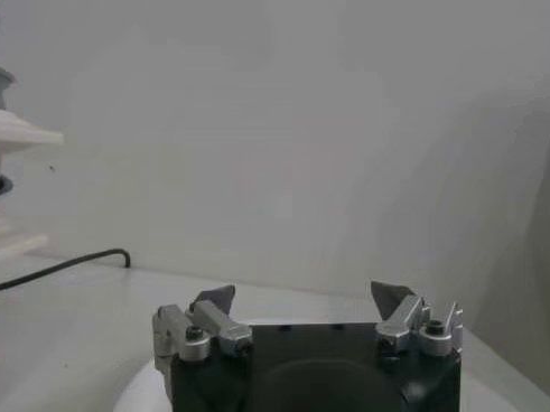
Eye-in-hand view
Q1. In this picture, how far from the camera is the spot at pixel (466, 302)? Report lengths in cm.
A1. 61.6 centimetres

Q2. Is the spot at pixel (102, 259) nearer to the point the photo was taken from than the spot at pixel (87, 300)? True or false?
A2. false

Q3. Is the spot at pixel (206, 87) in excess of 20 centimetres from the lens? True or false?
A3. true

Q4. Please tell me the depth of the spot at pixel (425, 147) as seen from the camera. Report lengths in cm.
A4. 57.9 centimetres

